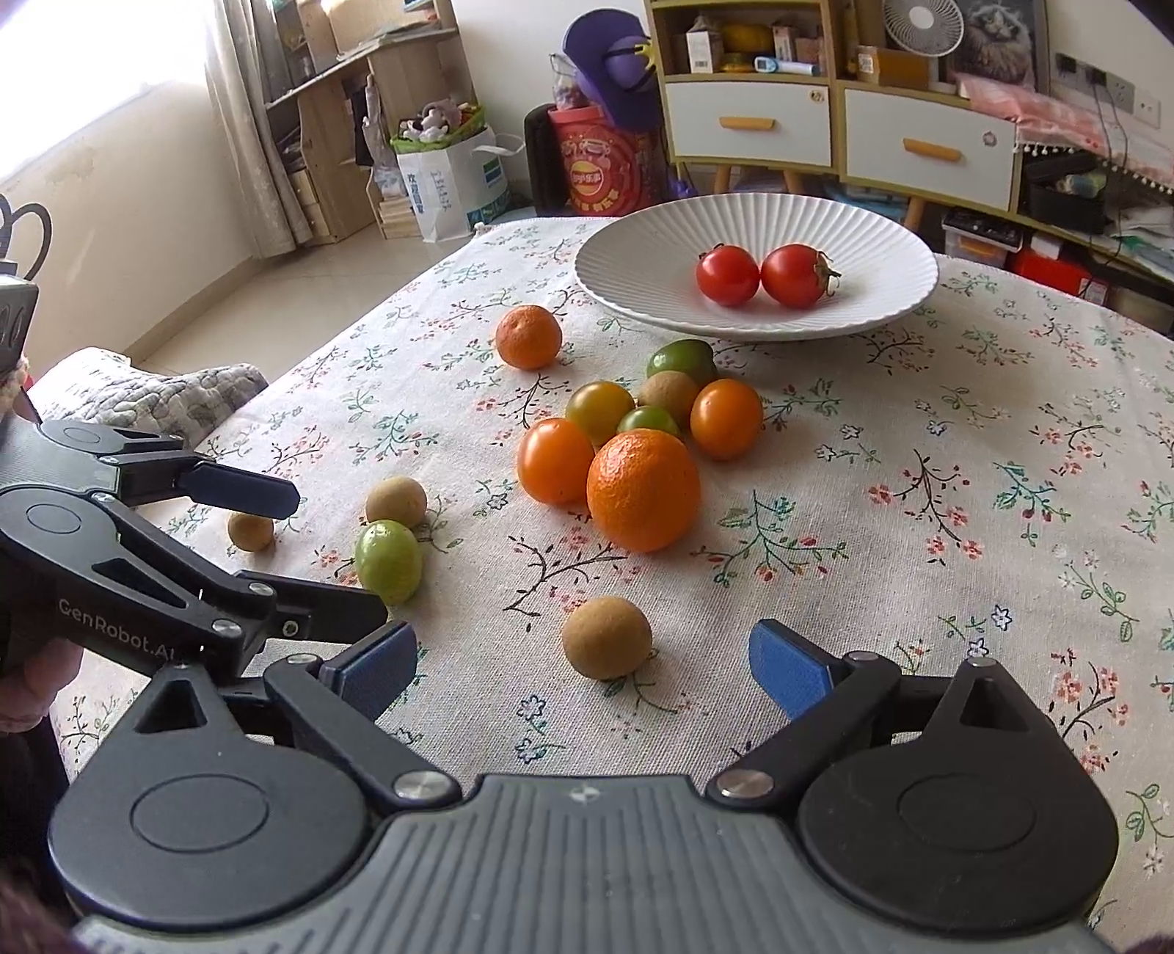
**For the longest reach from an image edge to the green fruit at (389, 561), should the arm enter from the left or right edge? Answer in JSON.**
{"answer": "right"}

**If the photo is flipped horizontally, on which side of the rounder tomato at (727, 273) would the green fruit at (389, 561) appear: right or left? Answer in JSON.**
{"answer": "right"}

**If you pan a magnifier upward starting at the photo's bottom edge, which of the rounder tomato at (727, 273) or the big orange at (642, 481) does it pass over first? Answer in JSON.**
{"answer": "the big orange"}

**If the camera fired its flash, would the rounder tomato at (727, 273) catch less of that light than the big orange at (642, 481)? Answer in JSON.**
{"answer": "yes"}

